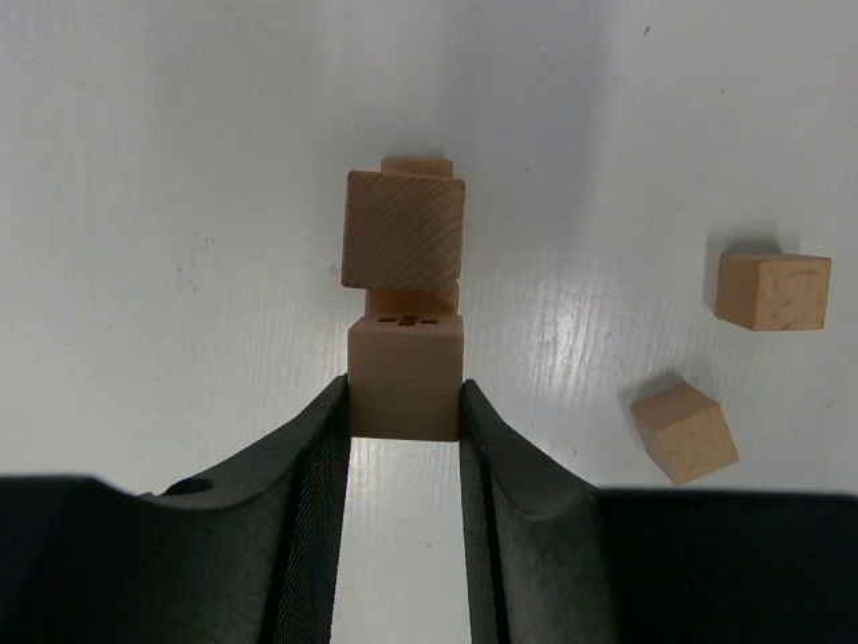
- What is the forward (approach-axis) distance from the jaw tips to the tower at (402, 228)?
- 2.3 cm.
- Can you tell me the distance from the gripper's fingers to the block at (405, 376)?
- 1.2 cm.
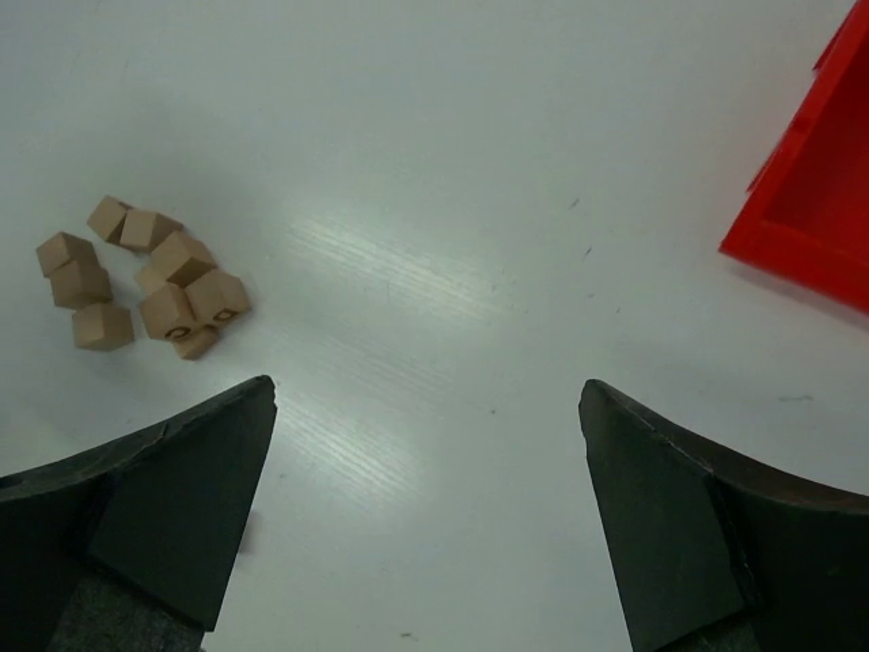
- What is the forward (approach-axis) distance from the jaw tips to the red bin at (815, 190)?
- 18.9 cm.
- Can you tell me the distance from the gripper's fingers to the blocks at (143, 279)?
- 37.5 cm.
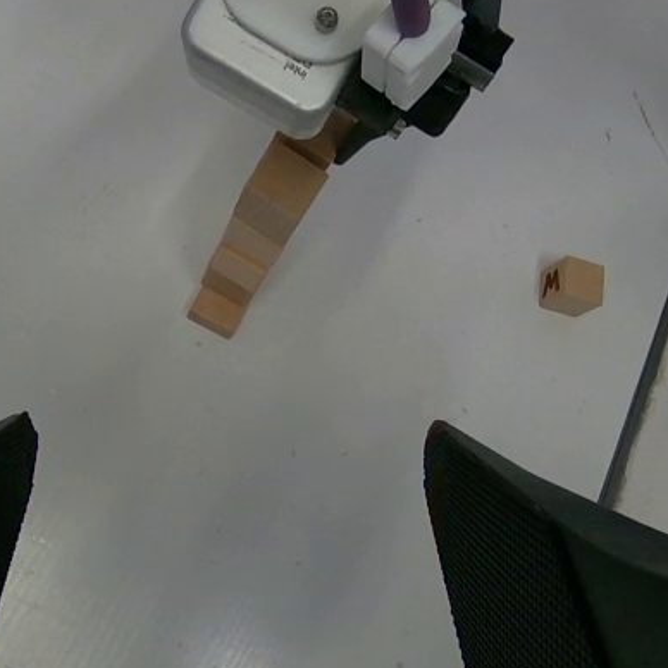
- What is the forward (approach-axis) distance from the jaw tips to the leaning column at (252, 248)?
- 17.9 cm.
